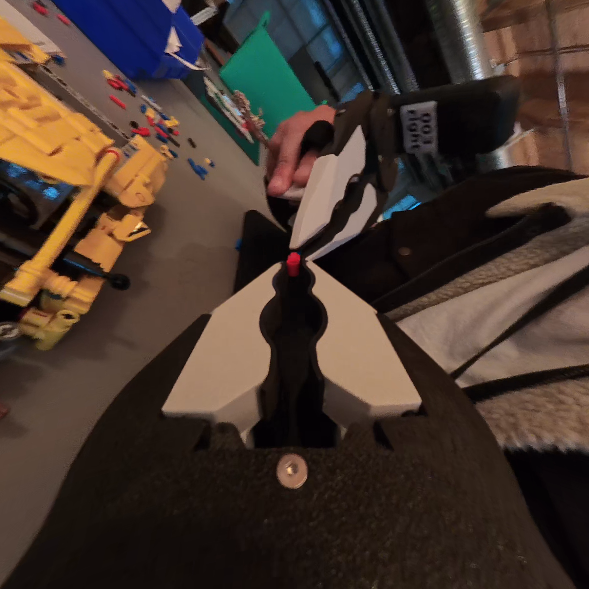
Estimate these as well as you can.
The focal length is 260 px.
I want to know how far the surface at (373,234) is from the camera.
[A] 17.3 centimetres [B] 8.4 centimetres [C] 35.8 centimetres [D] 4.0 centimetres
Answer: [C] 35.8 centimetres
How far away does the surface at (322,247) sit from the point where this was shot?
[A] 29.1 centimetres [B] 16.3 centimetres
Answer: [B] 16.3 centimetres
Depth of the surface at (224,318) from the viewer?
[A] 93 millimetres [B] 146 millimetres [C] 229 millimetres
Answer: [A] 93 millimetres
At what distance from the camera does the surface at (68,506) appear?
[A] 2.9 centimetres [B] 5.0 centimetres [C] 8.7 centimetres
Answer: [B] 5.0 centimetres
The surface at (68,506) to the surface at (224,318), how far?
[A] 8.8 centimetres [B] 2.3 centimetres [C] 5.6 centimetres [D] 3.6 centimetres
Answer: [C] 5.6 centimetres
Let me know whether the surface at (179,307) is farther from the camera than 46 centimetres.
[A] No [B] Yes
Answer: [A] No
